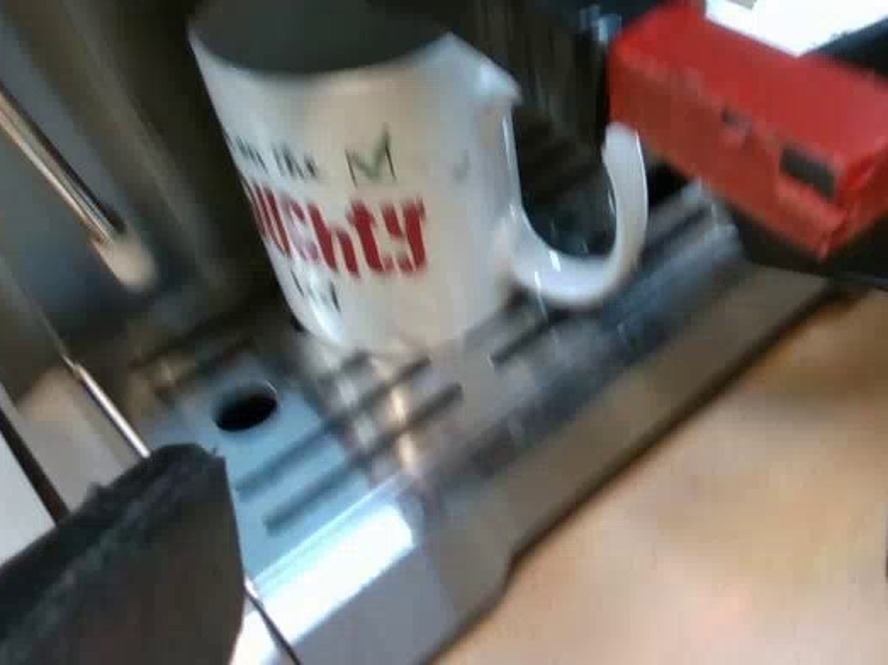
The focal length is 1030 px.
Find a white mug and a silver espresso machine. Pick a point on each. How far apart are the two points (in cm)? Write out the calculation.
White mug: at (369, 126), depth ≈ 26.2 cm
Silver espresso machine: at (394, 482), depth ≈ 28.5 cm
Difference across the image ≈ 9.5 cm
Depth difference = 28.5 − 26.2 = 2.3 cm
Straight-line distance = √(difference across the image² + depth difference²) = √(9.5² + 2.3²) = 9.8 cm
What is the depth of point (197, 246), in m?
0.338
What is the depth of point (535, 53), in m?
0.172
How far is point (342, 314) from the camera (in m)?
0.310
